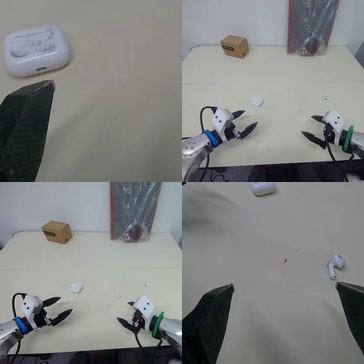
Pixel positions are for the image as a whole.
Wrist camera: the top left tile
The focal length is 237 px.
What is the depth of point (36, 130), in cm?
7.8
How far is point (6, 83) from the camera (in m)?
0.200
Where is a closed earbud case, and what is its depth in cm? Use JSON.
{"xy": [36, 50], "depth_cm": 19.1}
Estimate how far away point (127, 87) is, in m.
0.201
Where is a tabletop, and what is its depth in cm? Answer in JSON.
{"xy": [135, 103], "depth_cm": 18.6}
